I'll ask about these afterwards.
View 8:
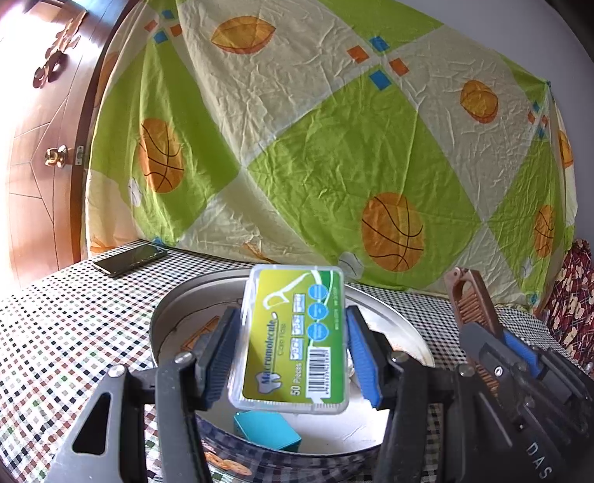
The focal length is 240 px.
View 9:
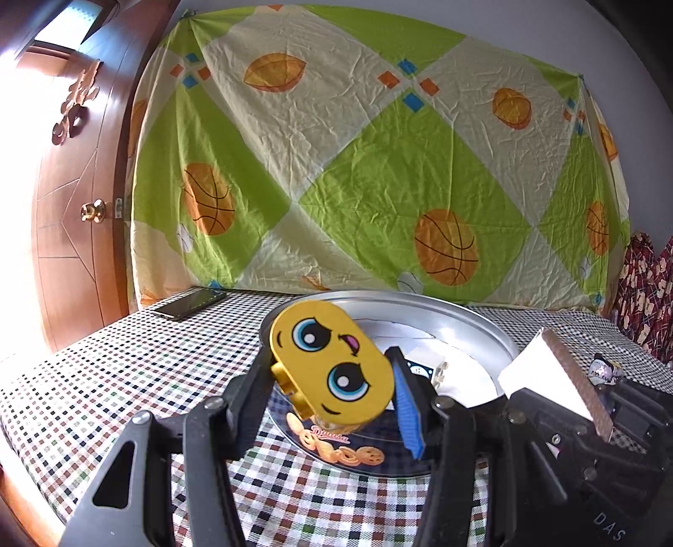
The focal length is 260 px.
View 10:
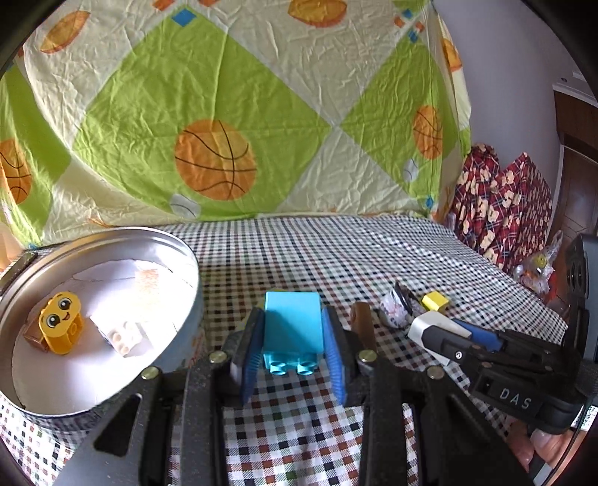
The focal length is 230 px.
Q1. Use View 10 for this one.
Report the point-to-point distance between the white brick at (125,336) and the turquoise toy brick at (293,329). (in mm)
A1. 151 millimetres

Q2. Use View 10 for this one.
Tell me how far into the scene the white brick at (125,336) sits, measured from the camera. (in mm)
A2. 149 millimetres

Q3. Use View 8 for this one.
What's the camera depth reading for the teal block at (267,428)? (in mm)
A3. 119 millimetres

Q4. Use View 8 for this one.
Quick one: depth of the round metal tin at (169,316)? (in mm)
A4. 215 millimetres

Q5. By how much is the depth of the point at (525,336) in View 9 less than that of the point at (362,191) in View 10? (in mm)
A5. 139 millimetres

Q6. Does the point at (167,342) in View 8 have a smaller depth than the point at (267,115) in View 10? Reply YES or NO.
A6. YES

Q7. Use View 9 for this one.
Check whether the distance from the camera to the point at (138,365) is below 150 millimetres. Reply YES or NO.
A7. NO

